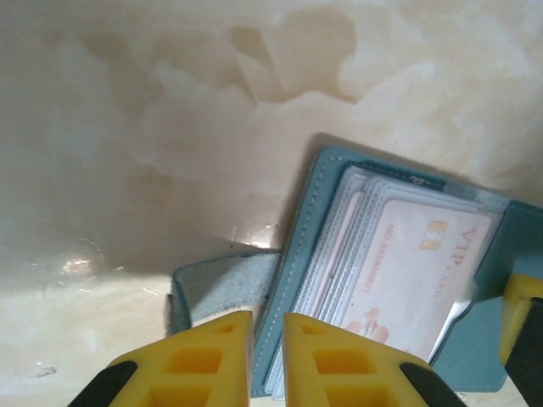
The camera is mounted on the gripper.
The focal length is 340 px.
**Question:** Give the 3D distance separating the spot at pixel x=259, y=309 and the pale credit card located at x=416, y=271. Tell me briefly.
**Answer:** Just about 6.3 cm.

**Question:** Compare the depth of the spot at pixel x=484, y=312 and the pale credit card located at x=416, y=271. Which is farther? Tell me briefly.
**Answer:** The spot at pixel x=484, y=312 is the farther one.

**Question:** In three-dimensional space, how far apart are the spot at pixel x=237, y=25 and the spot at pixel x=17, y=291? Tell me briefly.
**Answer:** Around 9.9 cm.

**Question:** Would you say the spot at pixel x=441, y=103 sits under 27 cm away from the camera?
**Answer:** yes

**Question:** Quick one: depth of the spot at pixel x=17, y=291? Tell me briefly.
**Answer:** Roughly 9.6 cm from the viewpoint.

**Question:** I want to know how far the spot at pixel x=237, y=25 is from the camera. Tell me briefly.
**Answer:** Estimated at 9.1 cm.

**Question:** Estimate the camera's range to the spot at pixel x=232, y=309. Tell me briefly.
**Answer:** 12.2 cm, roughly.

